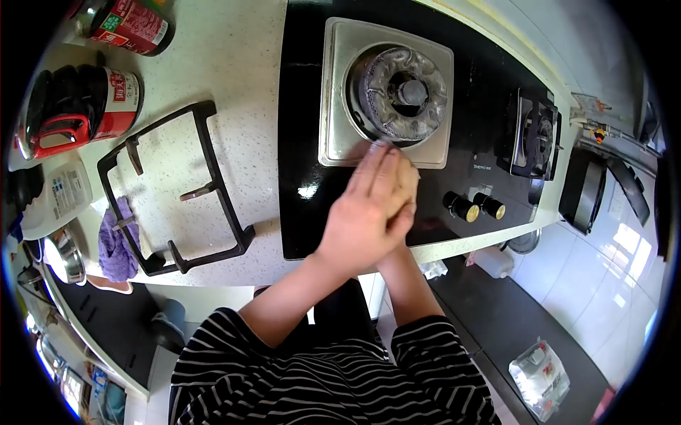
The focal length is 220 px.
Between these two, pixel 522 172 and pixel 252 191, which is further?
pixel 522 172

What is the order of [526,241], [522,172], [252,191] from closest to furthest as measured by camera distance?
[252,191]
[522,172]
[526,241]

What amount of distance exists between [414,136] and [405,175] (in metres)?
0.06

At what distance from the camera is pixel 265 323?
0.24 metres

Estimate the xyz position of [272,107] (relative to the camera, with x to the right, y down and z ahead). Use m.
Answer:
(-0.082, -0.129, 0.256)

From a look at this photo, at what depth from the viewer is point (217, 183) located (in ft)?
0.75

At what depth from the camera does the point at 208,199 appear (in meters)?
0.28

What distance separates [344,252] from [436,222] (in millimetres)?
1488

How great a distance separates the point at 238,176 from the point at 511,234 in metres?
0.66

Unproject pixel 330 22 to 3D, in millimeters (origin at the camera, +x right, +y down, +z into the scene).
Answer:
(-7, -243, 210)

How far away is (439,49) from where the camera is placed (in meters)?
0.25

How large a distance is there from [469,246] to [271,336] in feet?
1.52

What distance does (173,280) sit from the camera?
31.0cm

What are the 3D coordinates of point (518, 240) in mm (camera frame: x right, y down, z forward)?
(1092, 200, 945)

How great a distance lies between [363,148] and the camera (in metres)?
0.30

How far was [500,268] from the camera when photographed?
1039 mm

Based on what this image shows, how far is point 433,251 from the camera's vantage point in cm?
42.1

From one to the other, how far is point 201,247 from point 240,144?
180 millimetres

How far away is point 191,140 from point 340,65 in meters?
0.23

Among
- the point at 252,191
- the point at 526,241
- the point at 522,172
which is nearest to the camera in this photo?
the point at 252,191

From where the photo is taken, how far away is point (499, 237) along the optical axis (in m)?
0.45
